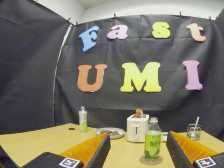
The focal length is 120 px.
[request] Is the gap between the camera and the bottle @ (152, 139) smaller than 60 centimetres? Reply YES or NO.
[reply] YES
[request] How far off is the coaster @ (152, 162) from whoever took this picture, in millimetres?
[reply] Depth: 325 millimetres.
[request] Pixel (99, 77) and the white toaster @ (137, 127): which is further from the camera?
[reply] The more distant is pixel (99, 77).
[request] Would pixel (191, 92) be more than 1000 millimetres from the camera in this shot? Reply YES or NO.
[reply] NO
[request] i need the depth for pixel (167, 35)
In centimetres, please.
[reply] Pixel (167, 35) sits about 94.5 centimetres away.
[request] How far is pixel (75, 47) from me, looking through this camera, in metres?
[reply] Depth: 1.254 metres.
